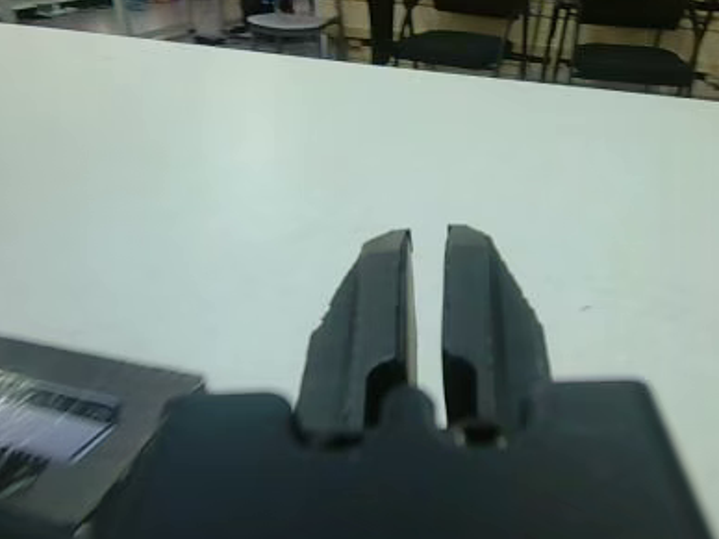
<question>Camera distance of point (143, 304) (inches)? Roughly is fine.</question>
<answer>10 in.</answer>
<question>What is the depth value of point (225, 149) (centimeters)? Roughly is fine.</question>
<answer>43 cm.</answer>
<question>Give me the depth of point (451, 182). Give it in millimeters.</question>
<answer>380 mm.</answer>
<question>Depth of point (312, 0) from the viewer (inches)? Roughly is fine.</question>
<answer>117 in.</answer>
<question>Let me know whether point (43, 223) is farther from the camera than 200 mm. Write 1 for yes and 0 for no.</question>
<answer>1</answer>
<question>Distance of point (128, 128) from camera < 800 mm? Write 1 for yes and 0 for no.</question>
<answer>1</answer>
